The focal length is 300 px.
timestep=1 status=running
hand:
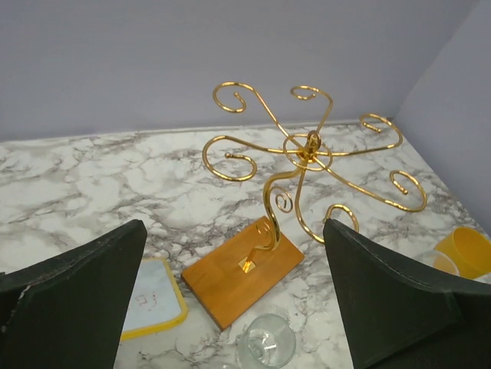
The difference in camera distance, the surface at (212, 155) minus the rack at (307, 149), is forty-two centimetres.
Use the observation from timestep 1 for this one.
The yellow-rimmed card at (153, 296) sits thirty-four centimetres from the camera.
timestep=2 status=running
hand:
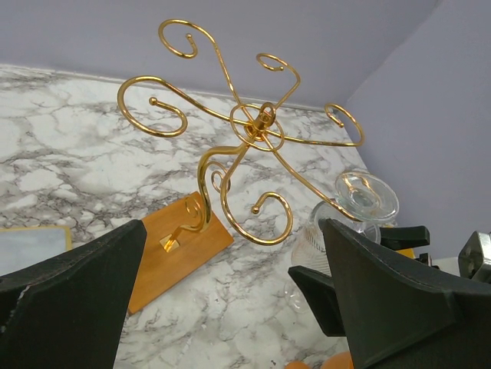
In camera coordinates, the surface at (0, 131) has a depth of forty-nine centimetres.
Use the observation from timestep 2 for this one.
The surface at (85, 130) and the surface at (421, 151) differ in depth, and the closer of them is the surface at (85, 130).
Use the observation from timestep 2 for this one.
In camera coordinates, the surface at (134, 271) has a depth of fourteen centimetres.
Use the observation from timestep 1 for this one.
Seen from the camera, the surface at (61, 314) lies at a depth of eight centimetres.
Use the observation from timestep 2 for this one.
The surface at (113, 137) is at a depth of fifty-eight centimetres.
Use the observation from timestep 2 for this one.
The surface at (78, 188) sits fifty centimetres from the camera.
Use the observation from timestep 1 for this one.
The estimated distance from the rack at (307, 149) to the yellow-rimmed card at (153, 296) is twenty-four centimetres.
